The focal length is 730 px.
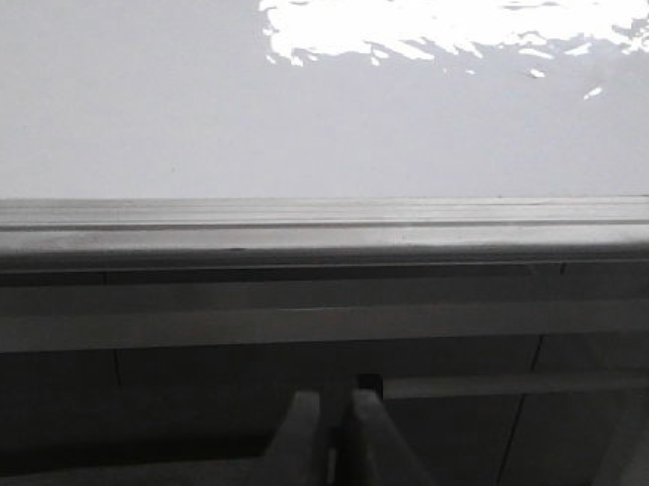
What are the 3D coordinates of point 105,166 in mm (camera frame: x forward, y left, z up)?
(234, 70, 25)

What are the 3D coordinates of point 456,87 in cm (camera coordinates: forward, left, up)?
(25.5, -4.6, 5.4)

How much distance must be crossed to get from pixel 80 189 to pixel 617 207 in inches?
7.08

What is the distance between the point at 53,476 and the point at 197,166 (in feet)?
0.627

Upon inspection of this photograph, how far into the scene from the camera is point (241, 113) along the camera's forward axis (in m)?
0.243

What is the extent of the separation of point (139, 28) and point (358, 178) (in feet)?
0.288

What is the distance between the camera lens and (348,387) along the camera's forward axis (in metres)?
0.347

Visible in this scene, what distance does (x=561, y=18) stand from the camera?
265 mm

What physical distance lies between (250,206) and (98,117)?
2.23 inches

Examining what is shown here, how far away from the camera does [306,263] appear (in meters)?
0.235

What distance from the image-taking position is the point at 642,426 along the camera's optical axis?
0.388 m

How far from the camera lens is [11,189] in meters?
0.229

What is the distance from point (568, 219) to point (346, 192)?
0.077 meters

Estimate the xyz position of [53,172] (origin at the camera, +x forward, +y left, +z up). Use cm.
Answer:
(23.2, 8.5, 2.2)

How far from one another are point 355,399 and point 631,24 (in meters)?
0.218

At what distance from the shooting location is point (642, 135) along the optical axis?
26.0 cm

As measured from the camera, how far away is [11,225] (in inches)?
8.69

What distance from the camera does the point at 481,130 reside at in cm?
25.3
